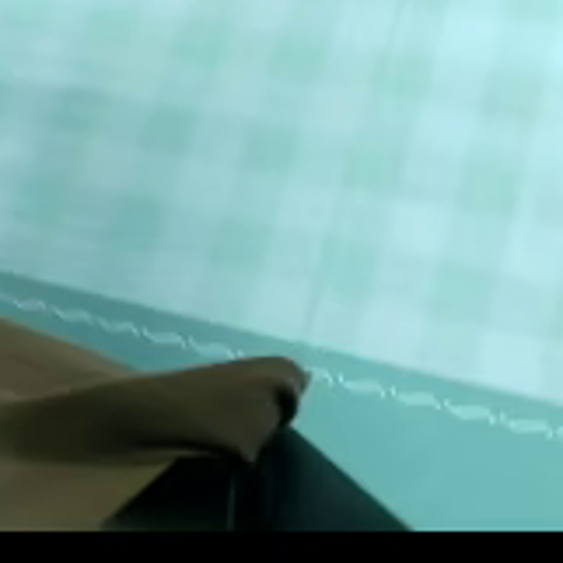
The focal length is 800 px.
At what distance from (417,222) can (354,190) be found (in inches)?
2.02

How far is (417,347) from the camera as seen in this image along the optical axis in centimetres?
55.1

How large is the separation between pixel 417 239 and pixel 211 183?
159 millimetres

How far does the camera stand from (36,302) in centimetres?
59.4

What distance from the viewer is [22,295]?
23.51 inches

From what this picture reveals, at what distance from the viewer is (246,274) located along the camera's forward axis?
582 millimetres

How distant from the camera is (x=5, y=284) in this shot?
601mm

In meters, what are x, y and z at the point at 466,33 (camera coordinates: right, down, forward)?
(0.140, -0.188, 0.615)

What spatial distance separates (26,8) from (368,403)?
1.431ft

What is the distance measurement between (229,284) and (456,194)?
175 mm

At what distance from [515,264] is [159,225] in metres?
0.258

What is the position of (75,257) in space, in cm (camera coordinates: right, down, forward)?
(-15.6, -1.9, 60.1)

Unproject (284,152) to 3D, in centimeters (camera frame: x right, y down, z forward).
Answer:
(0.3, -9.7, 60.4)

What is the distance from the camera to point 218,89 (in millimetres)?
625

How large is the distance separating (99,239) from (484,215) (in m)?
0.282

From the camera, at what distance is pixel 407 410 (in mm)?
539

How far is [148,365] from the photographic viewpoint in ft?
1.870

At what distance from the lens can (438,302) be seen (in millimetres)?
559
